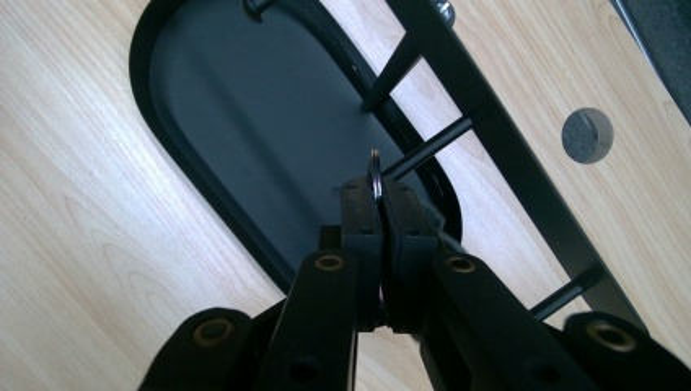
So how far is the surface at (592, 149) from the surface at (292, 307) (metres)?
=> 0.350
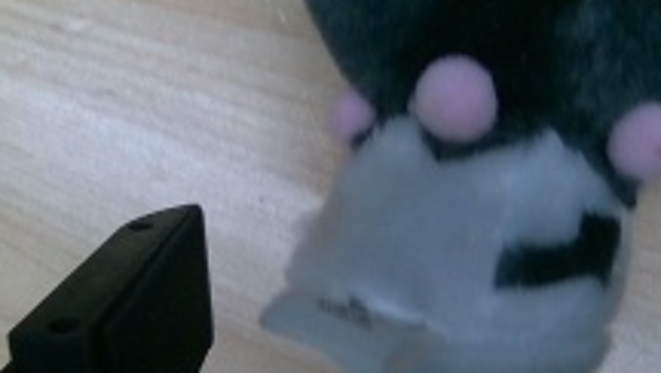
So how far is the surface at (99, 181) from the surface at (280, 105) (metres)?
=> 0.045
